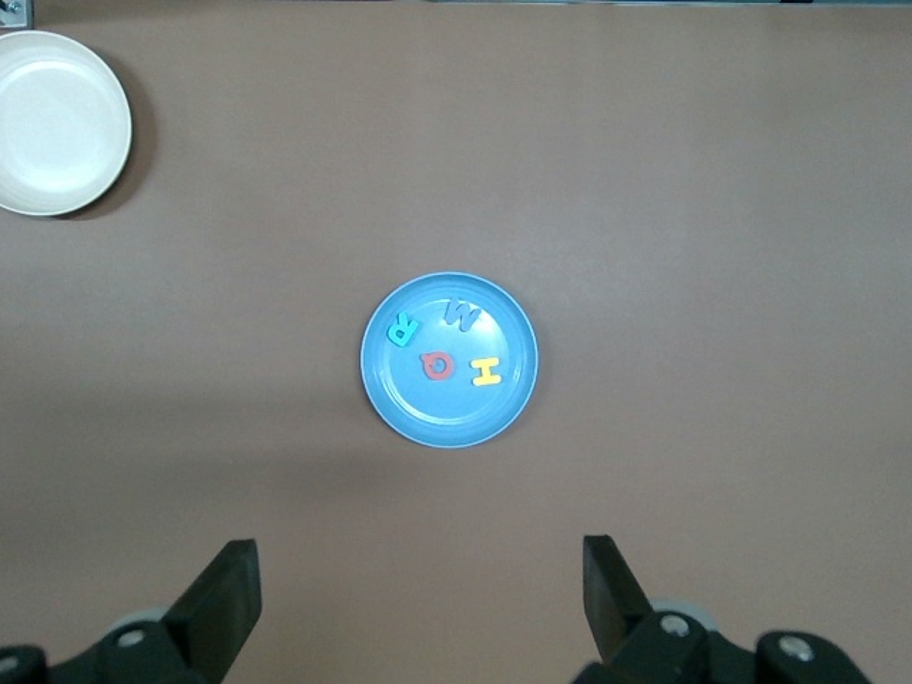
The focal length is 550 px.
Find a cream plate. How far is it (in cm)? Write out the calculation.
Position in the image: (64, 110)
Edges: (65, 37), (65, 213)
Apparent size = 213 - 37 = 176 px
Physical size ≈ 19.1 cm
Depth = focal length × physical size / apparent size = 550 × 19.1 / 176 = 59.7 cm
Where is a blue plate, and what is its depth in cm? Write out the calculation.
Position in the image: (448, 348)
Edges: (361, 359), (537, 359)
Apparent size = 537 - 361 = 176 px
Physical size ≈ 19.8 cm
Depth = focal length × physical size / apparent size = 550 × 19.8 / 176 = 61.9 cm
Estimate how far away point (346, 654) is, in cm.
65.4
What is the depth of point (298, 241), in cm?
63.2
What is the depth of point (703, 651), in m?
0.098
